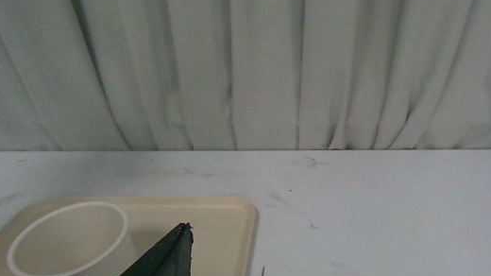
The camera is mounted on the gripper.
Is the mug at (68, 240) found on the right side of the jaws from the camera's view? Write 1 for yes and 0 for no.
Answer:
0
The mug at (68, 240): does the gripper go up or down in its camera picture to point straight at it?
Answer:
Down
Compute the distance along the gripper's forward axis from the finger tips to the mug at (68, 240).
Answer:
0.181 meters
